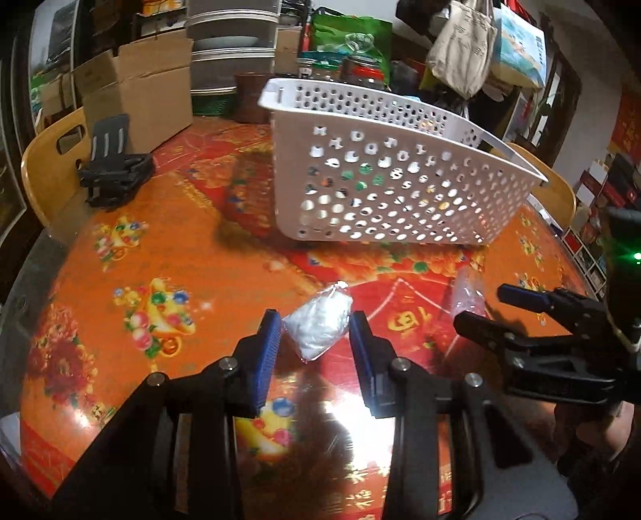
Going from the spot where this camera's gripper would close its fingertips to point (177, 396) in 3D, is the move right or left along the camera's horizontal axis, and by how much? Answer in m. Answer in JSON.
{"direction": "left", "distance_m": 0.044}

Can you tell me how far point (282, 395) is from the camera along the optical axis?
6.09 inches

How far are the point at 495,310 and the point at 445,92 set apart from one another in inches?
44.80

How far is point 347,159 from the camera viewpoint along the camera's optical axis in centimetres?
16.9

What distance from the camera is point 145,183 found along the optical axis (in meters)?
0.307

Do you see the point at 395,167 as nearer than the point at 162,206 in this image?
Yes

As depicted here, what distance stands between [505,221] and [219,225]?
349mm

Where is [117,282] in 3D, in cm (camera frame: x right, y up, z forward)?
(-19.7, -2.8, 19.1)

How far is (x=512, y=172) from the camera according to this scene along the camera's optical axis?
17.5 cm

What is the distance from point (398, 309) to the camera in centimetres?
21.6

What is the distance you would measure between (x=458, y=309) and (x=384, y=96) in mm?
324

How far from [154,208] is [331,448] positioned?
1.063 ft

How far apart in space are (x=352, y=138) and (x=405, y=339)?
16.7 centimetres

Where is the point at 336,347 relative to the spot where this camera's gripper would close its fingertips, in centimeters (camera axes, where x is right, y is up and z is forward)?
(1.9, -3.8, 5.5)

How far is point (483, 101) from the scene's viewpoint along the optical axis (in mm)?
826

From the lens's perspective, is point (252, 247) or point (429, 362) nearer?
point (429, 362)

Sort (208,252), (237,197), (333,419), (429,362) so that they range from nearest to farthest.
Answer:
1. (333,419)
2. (429,362)
3. (208,252)
4. (237,197)

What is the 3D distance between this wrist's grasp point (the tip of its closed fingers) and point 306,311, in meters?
0.005

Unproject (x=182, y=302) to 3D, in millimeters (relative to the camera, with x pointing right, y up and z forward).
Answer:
(-115, -42, 193)

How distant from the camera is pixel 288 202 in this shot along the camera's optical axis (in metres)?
0.203

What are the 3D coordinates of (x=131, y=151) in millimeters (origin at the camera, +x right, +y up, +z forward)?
(-317, 180, 318)

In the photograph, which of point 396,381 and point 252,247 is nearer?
point 396,381

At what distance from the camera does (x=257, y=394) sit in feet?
0.221

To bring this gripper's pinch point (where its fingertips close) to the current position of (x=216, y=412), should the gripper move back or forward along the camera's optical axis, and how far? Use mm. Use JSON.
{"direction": "back", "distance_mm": 76}

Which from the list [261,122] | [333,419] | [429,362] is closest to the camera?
[333,419]

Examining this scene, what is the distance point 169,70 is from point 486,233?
61.5 centimetres

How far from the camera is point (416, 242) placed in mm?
260
